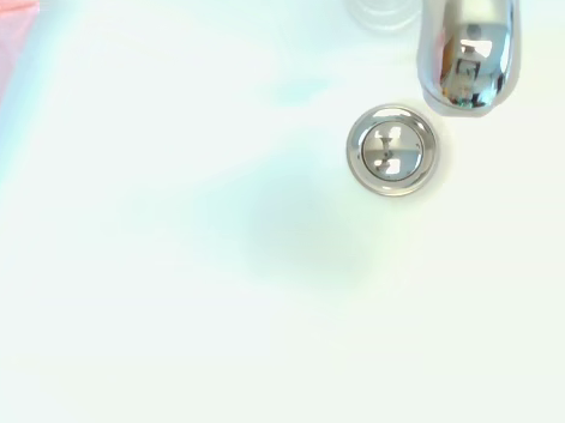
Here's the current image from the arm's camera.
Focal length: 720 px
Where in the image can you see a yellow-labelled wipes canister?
I don't see any yellow-labelled wipes canister in this image.

